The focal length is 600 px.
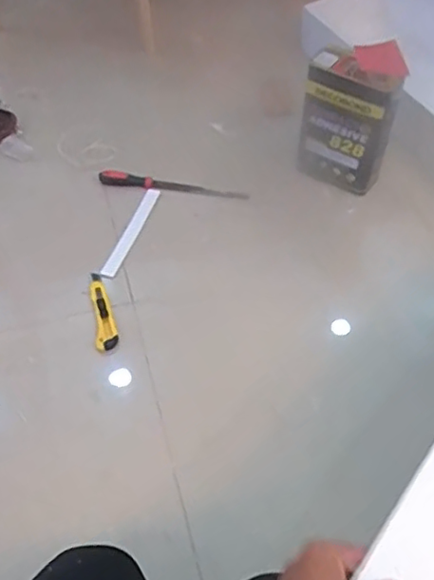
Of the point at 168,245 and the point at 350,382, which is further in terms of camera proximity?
the point at 168,245

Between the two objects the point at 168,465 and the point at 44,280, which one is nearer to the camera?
the point at 168,465

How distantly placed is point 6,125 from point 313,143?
63.7cm

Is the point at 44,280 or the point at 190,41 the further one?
the point at 190,41

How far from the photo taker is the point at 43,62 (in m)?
1.410

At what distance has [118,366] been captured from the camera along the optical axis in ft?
3.116

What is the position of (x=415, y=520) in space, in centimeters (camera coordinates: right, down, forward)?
(17.3, 20.1, 51.5)

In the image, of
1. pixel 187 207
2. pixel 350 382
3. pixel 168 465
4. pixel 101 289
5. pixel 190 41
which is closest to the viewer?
pixel 168 465

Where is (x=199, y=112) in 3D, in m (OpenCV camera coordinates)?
(-0.040, -0.420, 1.449)

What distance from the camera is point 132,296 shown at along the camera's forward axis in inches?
40.44

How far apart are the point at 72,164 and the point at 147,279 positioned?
0.340 meters

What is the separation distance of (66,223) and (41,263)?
0.105 metres

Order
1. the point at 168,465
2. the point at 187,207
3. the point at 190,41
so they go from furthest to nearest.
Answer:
the point at 190,41 > the point at 187,207 > the point at 168,465

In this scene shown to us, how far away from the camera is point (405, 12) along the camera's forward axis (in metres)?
1.443

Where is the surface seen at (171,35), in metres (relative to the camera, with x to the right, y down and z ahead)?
(-0.112, -0.627, 1.516)

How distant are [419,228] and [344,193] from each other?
163 millimetres

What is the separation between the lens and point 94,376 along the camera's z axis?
94.3 centimetres

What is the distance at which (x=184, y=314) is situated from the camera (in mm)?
1003

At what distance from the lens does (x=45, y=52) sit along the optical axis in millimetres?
1432

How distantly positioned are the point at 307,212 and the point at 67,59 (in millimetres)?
702

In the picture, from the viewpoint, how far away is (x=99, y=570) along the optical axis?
642 millimetres

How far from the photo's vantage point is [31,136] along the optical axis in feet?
4.204

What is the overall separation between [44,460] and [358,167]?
0.761 meters
